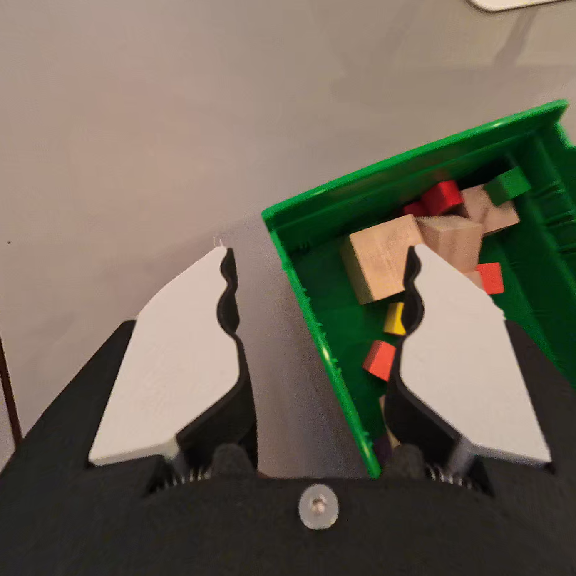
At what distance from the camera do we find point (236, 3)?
30.6cm

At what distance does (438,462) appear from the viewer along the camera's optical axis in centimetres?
6.6

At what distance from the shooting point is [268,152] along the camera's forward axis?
0.294 meters

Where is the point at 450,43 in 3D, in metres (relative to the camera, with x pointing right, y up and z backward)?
(0.163, 0.245, -0.307)

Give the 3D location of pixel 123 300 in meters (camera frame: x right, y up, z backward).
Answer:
(-0.127, -0.008, -0.282)

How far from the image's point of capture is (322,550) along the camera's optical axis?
46 millimetres

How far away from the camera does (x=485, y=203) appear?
9.79 inches

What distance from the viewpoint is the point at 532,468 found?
55 mm

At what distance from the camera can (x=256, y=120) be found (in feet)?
0.972

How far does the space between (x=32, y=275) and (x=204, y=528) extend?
29.9cm

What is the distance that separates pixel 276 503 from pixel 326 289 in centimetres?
23.4

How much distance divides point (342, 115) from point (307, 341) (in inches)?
8.16

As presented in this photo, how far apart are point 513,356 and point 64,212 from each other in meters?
0.322

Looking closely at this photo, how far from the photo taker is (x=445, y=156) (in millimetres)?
203

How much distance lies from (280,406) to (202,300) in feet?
0.655

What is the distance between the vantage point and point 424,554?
0.145ft

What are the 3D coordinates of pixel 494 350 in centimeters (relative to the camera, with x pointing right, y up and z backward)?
(4.9, -1.4, -7.5)

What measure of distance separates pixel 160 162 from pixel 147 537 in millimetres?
293
